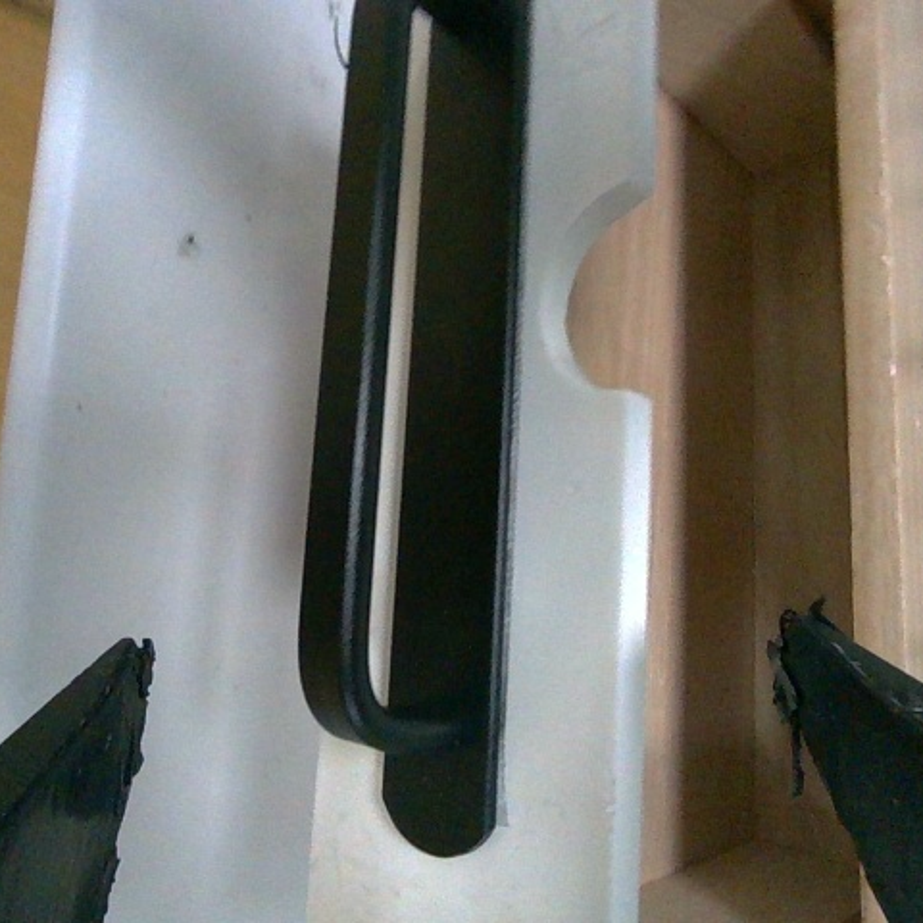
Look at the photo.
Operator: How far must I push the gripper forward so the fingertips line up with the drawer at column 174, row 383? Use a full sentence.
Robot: The forward offset of the drawer at column 174, row 383 from the gripper's fingertips along the gripper's pointing direction is 7.9 inches.
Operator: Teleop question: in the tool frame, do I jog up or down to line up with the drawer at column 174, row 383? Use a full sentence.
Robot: In the gripper's frame, the vertical direction toward the drawer at column 174, row 383 is down.
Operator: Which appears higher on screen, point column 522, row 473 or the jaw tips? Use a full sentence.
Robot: In the camera image, point column 522, row 473 appears higher than the jaw tips.
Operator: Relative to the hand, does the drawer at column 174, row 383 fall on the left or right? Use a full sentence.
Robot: To bring the tool in line with the drawer at column 174, row 383, nudge it left.
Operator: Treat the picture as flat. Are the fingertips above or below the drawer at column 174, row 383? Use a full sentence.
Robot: In the picture, the fingertips are below the drawer at column 174, row 383.
